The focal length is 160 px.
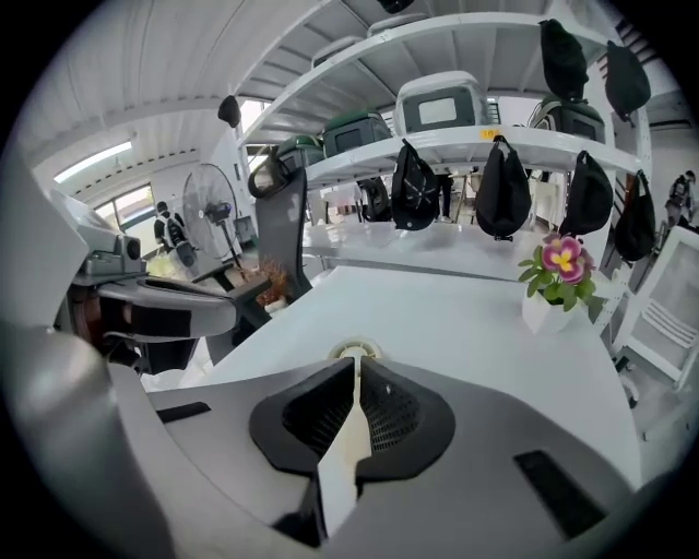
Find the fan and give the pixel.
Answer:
[355, 351]

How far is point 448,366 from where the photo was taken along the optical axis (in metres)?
0.187

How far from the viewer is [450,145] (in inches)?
14.15

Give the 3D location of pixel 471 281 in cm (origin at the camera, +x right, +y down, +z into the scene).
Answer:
(27.2, 0.5, 34.4)

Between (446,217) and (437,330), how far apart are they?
289.5 cm

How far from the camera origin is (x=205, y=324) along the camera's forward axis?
9.3cm

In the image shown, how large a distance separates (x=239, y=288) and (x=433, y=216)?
0.624m

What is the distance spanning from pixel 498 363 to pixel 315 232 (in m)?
1.310

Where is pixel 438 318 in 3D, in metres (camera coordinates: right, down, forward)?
(0.145, 0.069, 0.269)

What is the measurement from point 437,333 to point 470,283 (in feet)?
0.597

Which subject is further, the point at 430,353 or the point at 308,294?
the point at 308,294

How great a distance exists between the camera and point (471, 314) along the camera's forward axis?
0.841ft

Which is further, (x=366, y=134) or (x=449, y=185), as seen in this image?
(x=449, y=185)

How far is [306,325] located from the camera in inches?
12.09

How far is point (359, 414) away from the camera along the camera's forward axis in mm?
157

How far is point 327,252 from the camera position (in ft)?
2.759

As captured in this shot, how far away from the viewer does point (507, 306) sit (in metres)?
0.248

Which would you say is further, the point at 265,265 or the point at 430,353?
the point at 265,265
